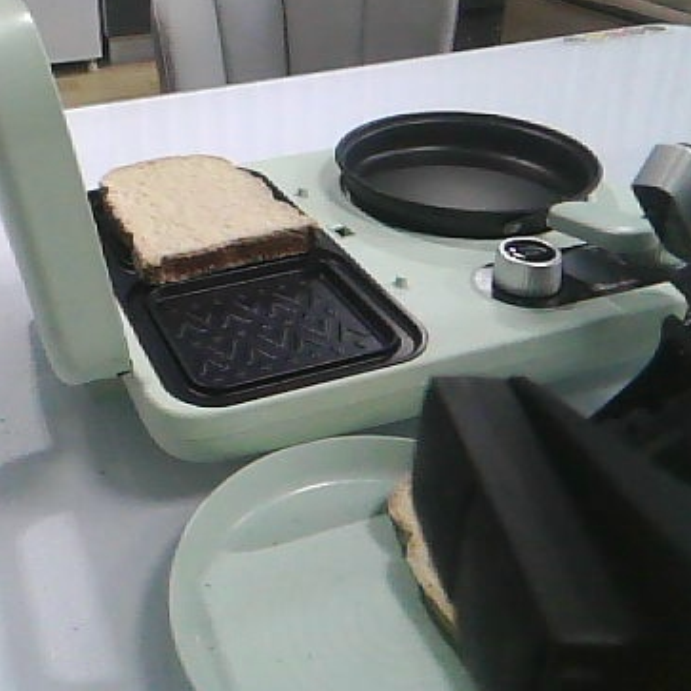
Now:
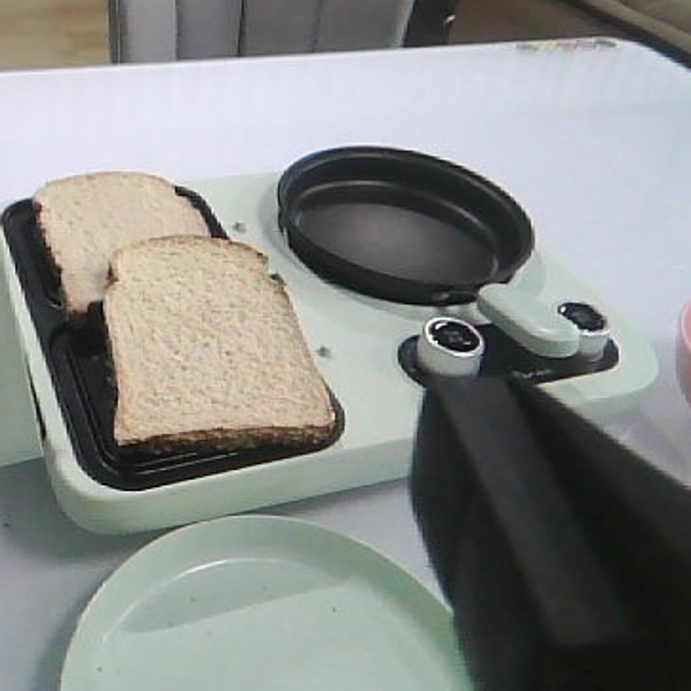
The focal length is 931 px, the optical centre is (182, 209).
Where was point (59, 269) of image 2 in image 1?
[131, 234]
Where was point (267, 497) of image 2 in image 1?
[358, 409]
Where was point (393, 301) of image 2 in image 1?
[463, 238]
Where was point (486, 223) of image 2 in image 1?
[550, 168]
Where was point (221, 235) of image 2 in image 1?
[285, 200]
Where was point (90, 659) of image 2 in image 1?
[196, 577]
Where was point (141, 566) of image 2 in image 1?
[239, 490]
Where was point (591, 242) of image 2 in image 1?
hidden
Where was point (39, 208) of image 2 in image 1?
[105, 190]
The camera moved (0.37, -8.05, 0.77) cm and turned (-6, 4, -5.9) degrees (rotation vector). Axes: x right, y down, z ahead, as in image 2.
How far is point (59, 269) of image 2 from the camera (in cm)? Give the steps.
Same point in image 1: (131, 234)
Lens distortion: small
With the camera's turn undone = (131, 234) rotated by (6, -4, 5.9) degrees = (68, 128)
Disparity in y = 128 - 269 = -141 px
Pixels from centre = 128 - 209 = -81 px
Depth = (focal length × move down - pixels from centre × move ahead) / disparity = (931 × (-8.05) - (-81) × 0.77) / (-141) = (-7494.55 - (-62.37)) / (-141) = -7432.18 / (-141) = 52.7 cm
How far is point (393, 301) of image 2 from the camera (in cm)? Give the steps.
Same point in image 1: (463, 238)
Lens distortion: small
With the camera's turn undone = (463, 238) rotated by (6, -4, 5.9) degrees = (394, 166)
Disparity in y = 166 - 301 = -135 px
Pixels from centre = 166 - 209 = -43 px
Depth = (focal length × move down - pixels from centre × move ahead) / disparity = (931 × (-8.05) - (-43) × 0.77) / (-135) = (-7494.55 - (-33.11)) / (-135) = -7461.44 / (-135) = 55.3 cm
